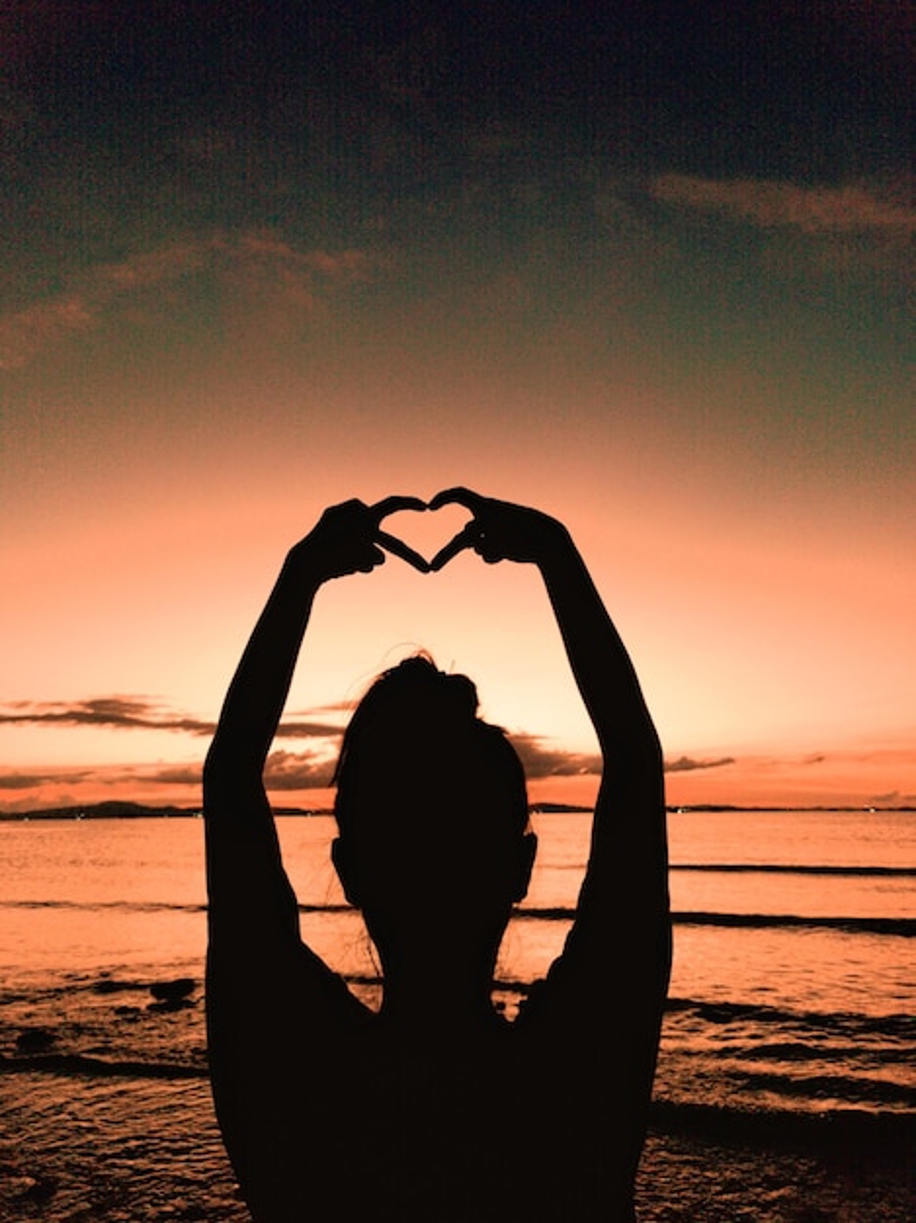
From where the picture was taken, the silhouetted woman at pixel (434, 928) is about 1255 millimeters away.
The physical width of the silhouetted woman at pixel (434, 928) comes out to 444 millimeters.
